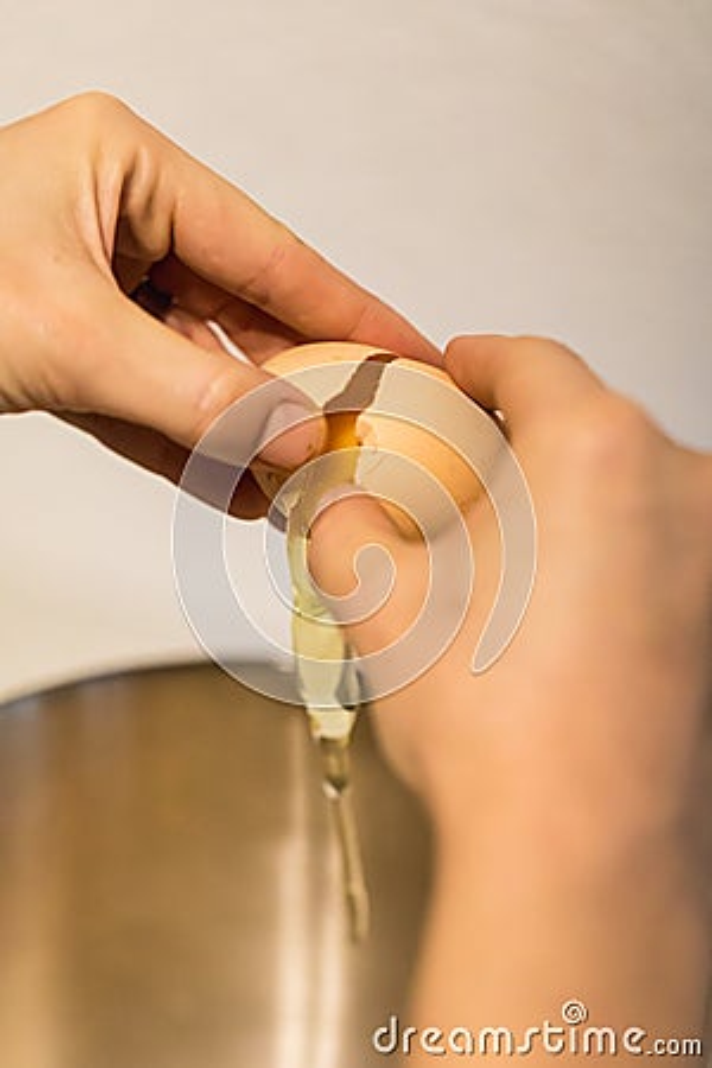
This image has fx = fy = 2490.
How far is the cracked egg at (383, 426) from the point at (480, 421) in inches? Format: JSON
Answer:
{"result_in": 0.8}
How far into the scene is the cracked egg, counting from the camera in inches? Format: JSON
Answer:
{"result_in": 20.5}
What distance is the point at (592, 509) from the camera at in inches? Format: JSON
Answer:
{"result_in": 17.8}
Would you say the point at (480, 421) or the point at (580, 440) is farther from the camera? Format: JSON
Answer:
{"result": "point at (480, 421)"}
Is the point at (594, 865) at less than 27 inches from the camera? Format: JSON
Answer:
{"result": true}
